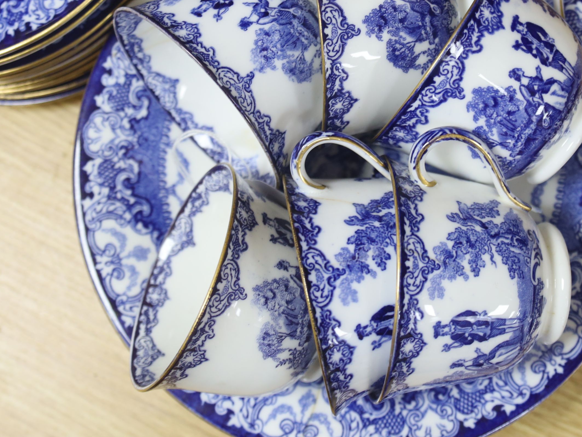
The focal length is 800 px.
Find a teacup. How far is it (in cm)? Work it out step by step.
Position in the image: (346, 265)
Edges: (336, 134), (356, 398)
Apparent size = sqrt((356 - 336)^2 + (398 - 134)^2) = 265 px
Actual size ≈ 8.7 cm
Distance from the camera = focal length * actual size / apparent size = 800 * 8.7 / 265 = 26.3 cm
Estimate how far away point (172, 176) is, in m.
0.327
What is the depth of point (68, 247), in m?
0.351
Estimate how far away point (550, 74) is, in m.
0.264
